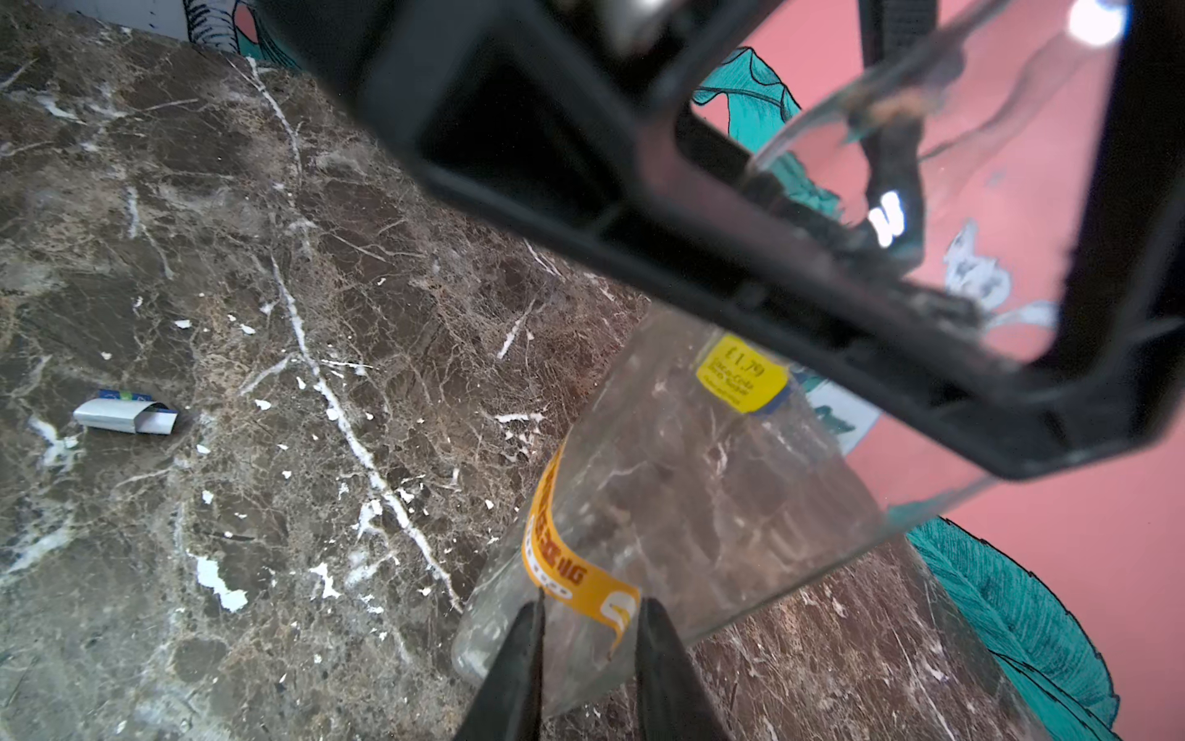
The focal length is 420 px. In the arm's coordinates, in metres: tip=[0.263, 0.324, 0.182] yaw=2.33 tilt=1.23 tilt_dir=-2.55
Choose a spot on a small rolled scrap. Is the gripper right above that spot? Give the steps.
Small rolled scrap: pixel (124, 412)
Spot straight below the gripper: (448, 705)
Error right in the picture ≈ -0.181 m
Error up in the picture ≈ 0.095 m
Picture right, in the arm's axes = (cos(yaw), sin(yaw)) = (cos(2.33), sin(2.33)) = (-0.688, 0.725)
Picture up, in the arm's axes = (-sin(yaw), cos(yaw)) = (-0.725, -0.688)
Move = error right × picture right + error up × picture up = -0.181 × (-0.688, 0.725) + 0.095 × (-0.725, -0.688) = (0.056, -0.197) m
New position = tip + move = (0.263, 0.324) + (0.056, -0.197) = (0.319, 0.127) m
Distance to move = √(0.056² + (-0.197)²) = 0.205 m
Lined up (within 0.02 m)? 0.205 ≥ 0.02, so no
